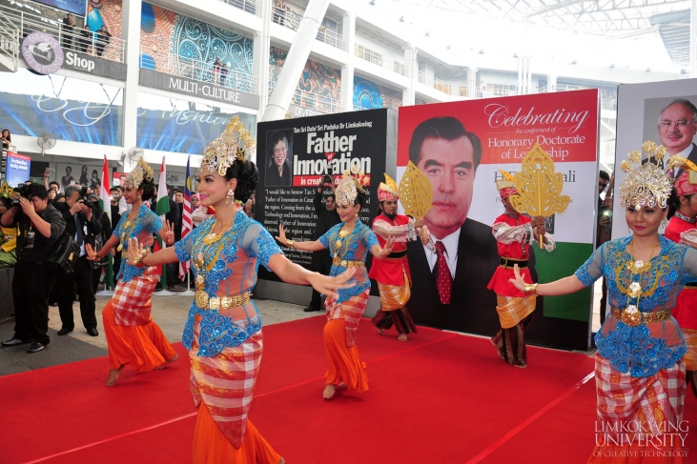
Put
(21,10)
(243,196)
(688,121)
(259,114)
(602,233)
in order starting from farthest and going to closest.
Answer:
(259,114) → (21,10) → (602,233) → (688,121) → (243,196)

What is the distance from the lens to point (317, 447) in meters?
3.03

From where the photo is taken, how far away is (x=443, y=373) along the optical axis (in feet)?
15.2

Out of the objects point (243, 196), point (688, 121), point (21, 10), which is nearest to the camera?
point (243, 196)

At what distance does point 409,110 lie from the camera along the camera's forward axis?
22.1 feet

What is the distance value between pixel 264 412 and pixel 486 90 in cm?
2773

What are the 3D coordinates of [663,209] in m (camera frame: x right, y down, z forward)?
(1.46, -0.11, 2.43)

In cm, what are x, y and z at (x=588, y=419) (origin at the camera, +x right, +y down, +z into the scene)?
(164, 128, 358)

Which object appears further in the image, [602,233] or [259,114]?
[259,114]

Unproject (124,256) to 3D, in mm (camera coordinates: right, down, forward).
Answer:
(-1829, 202, 4273)

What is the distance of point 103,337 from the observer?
560 centimetres

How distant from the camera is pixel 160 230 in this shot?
3906 millimetres

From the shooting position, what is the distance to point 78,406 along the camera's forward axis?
11.8 feet

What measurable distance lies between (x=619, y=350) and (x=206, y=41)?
50.1 feet

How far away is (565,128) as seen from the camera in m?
5.59

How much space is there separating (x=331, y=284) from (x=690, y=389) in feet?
12.5

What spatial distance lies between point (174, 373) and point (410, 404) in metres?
2.01

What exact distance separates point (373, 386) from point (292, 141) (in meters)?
4.79

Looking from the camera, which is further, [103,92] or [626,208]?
[103,92]

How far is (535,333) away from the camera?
5828mm

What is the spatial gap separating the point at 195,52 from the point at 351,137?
9.78 meters

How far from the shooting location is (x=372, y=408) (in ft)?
12.1
